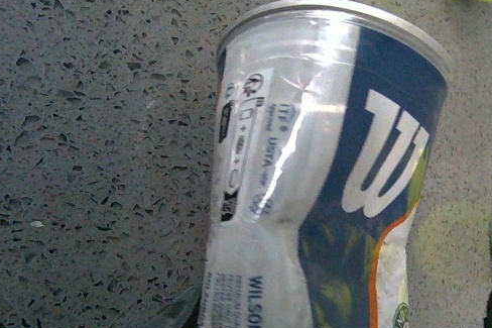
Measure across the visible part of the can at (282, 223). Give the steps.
Actual size ≈ 4.7 cm
Endpoints: (212, 218), (407, 232)
Apparent size = √((407 - 212)² + (232 - 218)²) = 196 px
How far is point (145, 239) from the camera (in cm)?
12.6
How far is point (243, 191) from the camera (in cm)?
8.2
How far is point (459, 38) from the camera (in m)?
0.256
